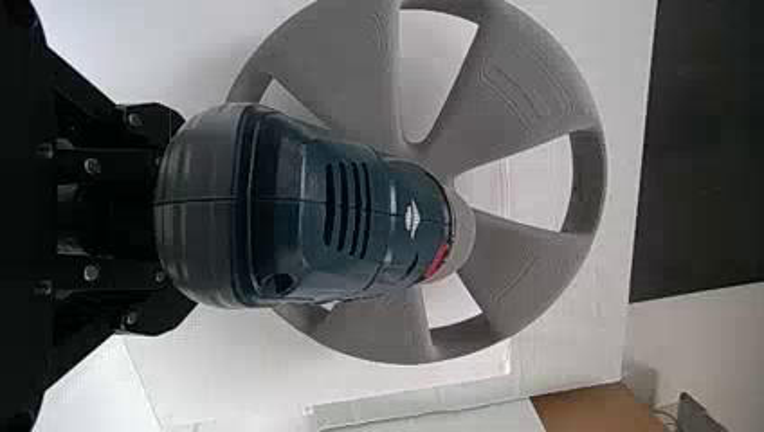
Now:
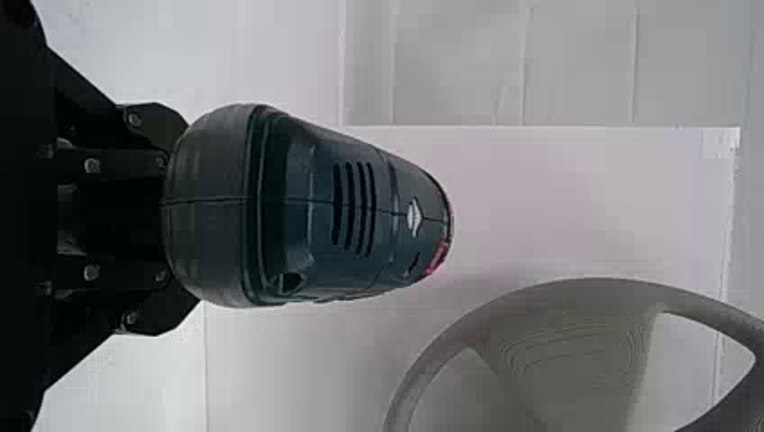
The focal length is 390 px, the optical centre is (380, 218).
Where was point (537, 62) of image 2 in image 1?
out of view
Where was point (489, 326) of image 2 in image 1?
[273, 46]
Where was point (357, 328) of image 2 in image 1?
[190, 106]
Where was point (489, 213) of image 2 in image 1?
out of view
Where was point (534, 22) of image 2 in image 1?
out of view
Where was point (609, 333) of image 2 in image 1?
[361, 20]
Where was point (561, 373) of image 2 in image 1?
[331, 67]
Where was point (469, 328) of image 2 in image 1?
[260, 55]
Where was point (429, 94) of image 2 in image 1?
out of view
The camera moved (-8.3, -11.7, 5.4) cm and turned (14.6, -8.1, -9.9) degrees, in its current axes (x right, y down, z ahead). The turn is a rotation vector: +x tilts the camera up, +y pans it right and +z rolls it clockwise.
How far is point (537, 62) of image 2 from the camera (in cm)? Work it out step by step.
Match in image 1: out of view, so can't triangulate
Estimated depth ≈ 83.8 cm
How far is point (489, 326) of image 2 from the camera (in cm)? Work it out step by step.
Match in image 1: (273, 46)
Lens distortion: small
With the camera's turn undone = (273, 46) rotated by (-14.6, 8.1, 9.9) degrees = (356, 148)
Shift in y = 148 - 326 = -178 px
Pixels from centre = 148 - 218 = -70 px
Depth = (focal length * move down - pixels from centre * move ahead) / shift = (390 * (-11.7) - (-70) * 5.4) / (-178) = (-4563 - (-378)) / (-178) = -4185 / (-178) = 23.5 cm
